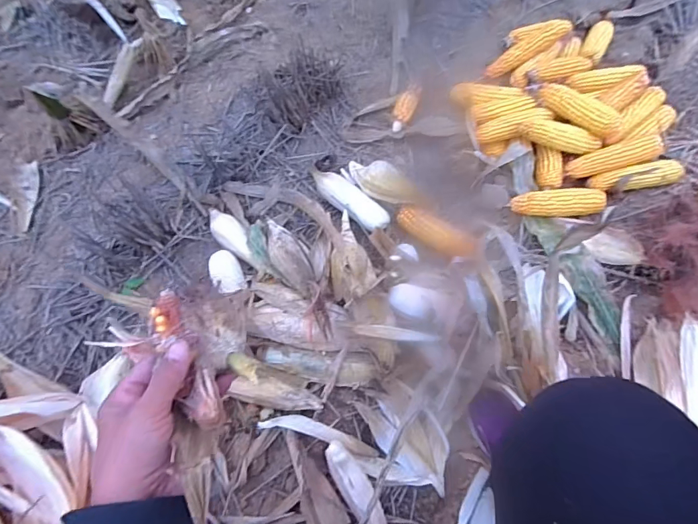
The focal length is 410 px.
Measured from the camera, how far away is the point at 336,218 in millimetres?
856

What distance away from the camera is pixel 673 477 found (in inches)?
12.61

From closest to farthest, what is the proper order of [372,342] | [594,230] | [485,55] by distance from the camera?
[594,230] < [372,342] < [485,55]

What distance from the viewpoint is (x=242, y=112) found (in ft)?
2.830

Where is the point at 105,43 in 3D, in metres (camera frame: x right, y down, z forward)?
(-0.575, -0.515, 0.970)

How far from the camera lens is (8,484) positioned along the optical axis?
61.9cm

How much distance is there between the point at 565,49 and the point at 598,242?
20.25 inches

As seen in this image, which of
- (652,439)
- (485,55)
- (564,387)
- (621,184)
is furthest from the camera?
(485,55)

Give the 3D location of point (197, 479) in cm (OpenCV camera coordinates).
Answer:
(-9.7, 13.9, 26.3)

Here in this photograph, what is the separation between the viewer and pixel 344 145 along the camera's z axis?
2.991 ft

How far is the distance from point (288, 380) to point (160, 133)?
571 mm

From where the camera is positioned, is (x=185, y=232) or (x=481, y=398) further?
(x=185, y=232)

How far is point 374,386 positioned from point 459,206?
1.394 feet

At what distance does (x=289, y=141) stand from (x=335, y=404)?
55.9cm

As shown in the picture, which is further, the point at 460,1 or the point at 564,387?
the point at 460,1

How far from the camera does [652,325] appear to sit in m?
0.727

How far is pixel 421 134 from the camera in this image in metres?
0.872

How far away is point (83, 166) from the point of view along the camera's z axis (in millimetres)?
839

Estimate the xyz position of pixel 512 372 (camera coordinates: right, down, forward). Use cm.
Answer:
(27.7, 18.7, 69.6)

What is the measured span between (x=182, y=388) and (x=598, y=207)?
83.7 cm

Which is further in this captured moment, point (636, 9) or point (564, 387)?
point (636, 9)

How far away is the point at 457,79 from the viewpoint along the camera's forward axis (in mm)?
1004

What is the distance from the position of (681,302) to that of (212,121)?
913 millimetres
